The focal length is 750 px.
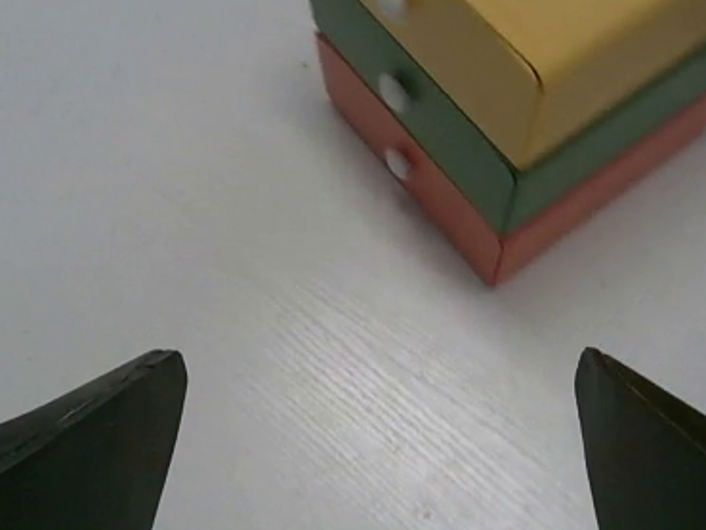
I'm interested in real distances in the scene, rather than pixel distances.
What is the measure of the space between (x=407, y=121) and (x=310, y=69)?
0.522ft

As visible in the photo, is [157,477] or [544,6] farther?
[544,6]

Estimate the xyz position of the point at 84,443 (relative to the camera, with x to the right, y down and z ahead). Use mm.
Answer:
(-38, 26, 109)

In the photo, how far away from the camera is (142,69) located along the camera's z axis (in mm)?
567

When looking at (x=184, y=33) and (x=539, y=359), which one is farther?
(x=184, y=33)

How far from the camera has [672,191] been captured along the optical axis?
0.492 meters

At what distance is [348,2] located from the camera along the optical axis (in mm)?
396

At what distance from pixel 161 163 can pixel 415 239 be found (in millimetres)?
186

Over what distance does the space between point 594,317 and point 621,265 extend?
1.61 inches

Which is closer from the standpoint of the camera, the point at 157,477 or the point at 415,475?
the point at 157,477

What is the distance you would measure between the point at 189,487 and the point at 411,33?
283mm

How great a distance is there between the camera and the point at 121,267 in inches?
19.82

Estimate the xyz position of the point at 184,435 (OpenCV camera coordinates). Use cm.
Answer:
(-10.1, 10.3, 45.4)

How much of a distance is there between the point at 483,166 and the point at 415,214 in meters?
0.135

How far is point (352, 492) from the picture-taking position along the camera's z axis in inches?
17.01

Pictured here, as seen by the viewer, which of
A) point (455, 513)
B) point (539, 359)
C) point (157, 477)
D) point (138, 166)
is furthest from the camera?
point (138, 166)

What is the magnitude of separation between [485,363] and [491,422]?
0.121 ft

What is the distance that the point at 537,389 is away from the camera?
446 mm

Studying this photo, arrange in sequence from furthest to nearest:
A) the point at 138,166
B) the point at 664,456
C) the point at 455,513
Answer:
the point at 138,166
the point at 455,513
the point at 664,456

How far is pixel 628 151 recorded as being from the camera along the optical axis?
0.424 m

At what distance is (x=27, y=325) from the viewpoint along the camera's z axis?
493mm

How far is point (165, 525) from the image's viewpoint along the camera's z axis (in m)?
0.434

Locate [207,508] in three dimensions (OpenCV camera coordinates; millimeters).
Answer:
(-84, 141, 436)
